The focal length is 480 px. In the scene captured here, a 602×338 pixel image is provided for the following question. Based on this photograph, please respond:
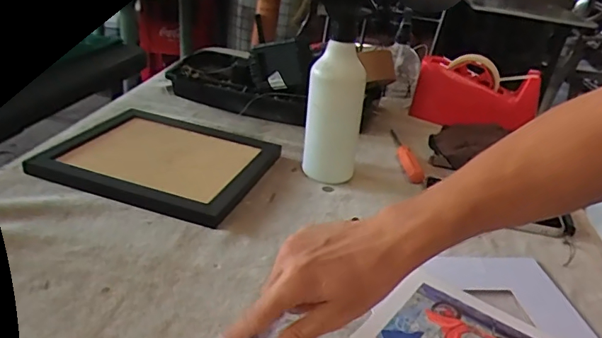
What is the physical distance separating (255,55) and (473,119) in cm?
39.2

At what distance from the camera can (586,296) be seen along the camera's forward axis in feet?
1.531

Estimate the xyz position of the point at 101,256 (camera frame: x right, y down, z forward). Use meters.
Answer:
(-0.187, 0.082, 0.453)

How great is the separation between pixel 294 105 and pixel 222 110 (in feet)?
0.394

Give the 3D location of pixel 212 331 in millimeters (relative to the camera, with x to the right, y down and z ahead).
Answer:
(-70, 129, 382)

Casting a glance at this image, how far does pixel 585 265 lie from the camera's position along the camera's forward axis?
50.6 centimetres

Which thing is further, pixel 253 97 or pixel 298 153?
pixel 253 97

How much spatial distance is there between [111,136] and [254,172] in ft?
0.628

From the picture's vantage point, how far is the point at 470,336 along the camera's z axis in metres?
0.399

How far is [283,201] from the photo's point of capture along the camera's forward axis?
1.880ft

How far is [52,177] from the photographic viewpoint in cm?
54.6

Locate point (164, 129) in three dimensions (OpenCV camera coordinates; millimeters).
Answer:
(-191, -55, 677)

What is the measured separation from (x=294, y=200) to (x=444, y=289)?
206 mm

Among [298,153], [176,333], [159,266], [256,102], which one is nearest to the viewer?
[176,333]

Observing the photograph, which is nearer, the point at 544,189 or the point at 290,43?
the point at 544,189

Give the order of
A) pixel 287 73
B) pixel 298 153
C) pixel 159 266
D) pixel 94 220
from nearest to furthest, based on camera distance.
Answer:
1. pixel 159 266
2. pixel 94 220
3. pixel 298 153
4. pixel 287 73

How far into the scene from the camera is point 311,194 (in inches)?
23.78

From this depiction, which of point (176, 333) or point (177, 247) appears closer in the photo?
point (176, 333)

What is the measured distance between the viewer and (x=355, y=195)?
59.9 centimetres

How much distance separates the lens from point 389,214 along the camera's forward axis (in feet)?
1.188

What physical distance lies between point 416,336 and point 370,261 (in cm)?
10.8

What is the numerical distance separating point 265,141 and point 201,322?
35.4 cm

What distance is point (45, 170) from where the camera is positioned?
1.783 feet
